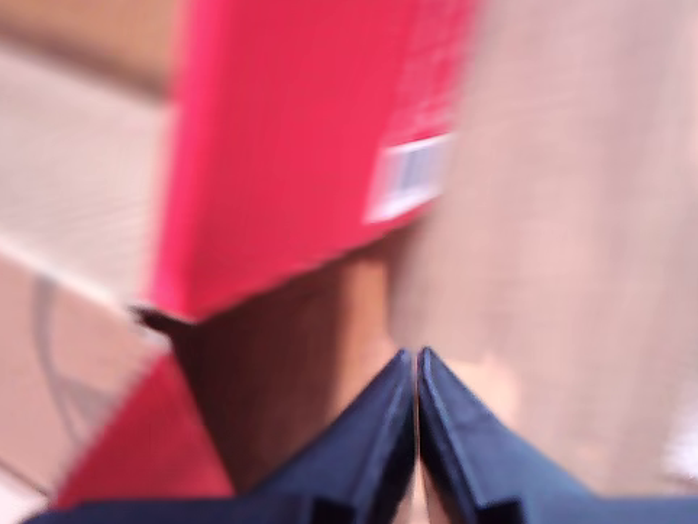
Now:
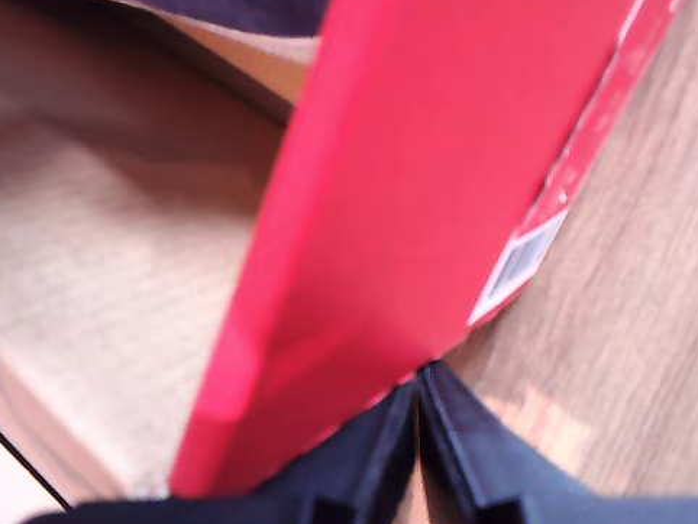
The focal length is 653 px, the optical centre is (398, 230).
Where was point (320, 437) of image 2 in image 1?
on the gripper
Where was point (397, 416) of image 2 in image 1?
on the gripper
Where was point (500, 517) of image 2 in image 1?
on the gripper
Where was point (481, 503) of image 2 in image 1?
on the gripper
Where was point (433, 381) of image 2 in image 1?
on the gripper
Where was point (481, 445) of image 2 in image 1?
on the gripper
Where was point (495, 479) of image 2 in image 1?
on the gripper
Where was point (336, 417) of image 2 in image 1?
on the gripper
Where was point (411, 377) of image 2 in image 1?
on the gripper
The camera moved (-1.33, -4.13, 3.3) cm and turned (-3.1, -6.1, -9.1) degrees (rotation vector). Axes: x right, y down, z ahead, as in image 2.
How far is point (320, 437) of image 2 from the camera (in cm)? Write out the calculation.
In image 1: it moves with the camera, so can't triangulate
Estimated depth ~ 9.1 cm
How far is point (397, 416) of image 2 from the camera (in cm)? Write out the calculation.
In image 1: it moves with the camera, so can't triangulate
Estimated depth ~ 10.3 cm
